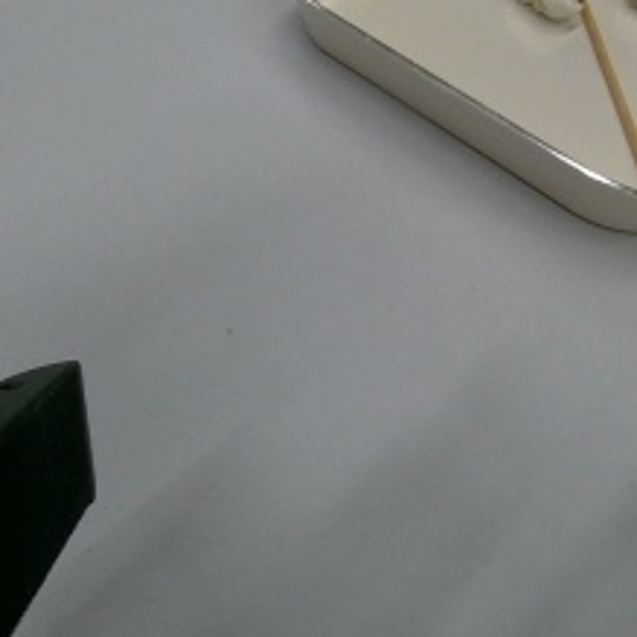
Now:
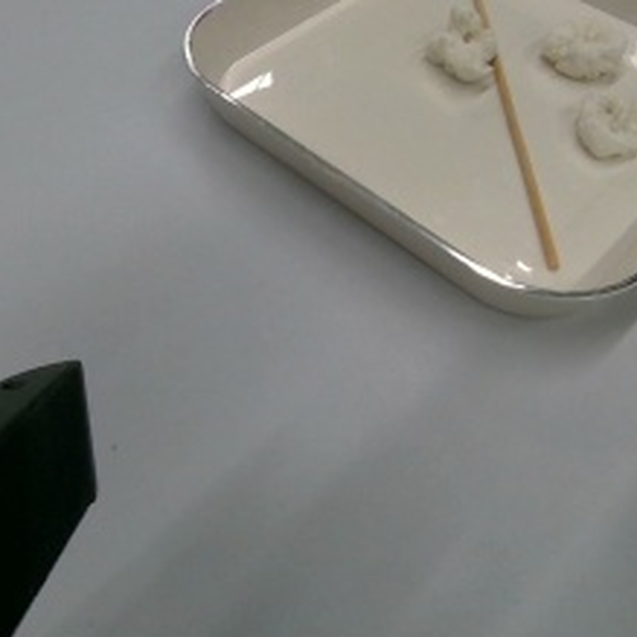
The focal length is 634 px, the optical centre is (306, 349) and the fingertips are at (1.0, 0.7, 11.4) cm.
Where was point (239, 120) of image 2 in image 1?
[341, 40]
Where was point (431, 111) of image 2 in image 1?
[523, 46]
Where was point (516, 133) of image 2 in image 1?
[607, 67]
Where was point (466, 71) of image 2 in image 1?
[557, 7]
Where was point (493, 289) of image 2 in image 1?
[600, 195]
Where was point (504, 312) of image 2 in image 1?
[604, 228]
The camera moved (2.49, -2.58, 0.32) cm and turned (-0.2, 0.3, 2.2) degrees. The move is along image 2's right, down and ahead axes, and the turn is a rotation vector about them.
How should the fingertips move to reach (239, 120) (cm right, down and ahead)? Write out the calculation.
In image 1: (341, 40)
Lens distortion: small
Without the rotation = (341, 40) rotated by (0.2, -0.3, -2.2) degrees = (326, 36)
Disparity in x = 326 − 239 = 87 px
Pixels from centre = 326 − 306 = 20 px
Depth = (focal length × move right − pixels from centre × move ahead) / disparity = (634 × 2.49 − 20 × 0.32) / 87 = (1578.66 − 6.4) / 87 = 1572.26 / 87 = 18.1 cm
Right of the camera = (x − centre x) × depth / focal length = (239 − 306) × 18.1 / 634 = -1.9 cm
Down from the camera = (y − centre y) × depth / focal length = (120 − 349) × 18.1 / 634 = -6.5 cm
Offset = (right, down, depth) − fingertips = (-1.9, -6.5, 18.1) − (1.0, 0.7, 11.4) = (-2.9, -7.2, 6.7) cm
Between the fingers? no
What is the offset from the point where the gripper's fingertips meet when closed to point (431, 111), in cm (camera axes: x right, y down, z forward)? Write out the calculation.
In image 1: (523, 46)
Lens distortion: small
Without the rotation = (523, 46) rotated by (0.2, -0.3, -2.2) degrees = (508, 36)
Disparity in x = 508 − 431 = 77 px
Pixels from centre = 508 − 306 = 202 px
Depth = (focal length × move right − pixels from centre × move ahead) / disparity = (634 × 2.49 − 202 × 0.32) / 77 = (1578.66 − 64.64) / 77 = 1514.02 / 77 = 19.7 cm
Right of the camera = (x − centre x) × depth / focal length = (431 − 306) × 19.7 / 634 = 3.9 cm
Down from the camera = (y − centre y) × depth / focal length = (111 − 349) × 19.7 / 634 = -7.4 cm
Offset = (right, down, depth) − fingertips = (3.9, -7.4, 19.7) − (1.0, 0.7, 11.4) = (2.9, -8.1, 8.3) cm
Between the fingers? no
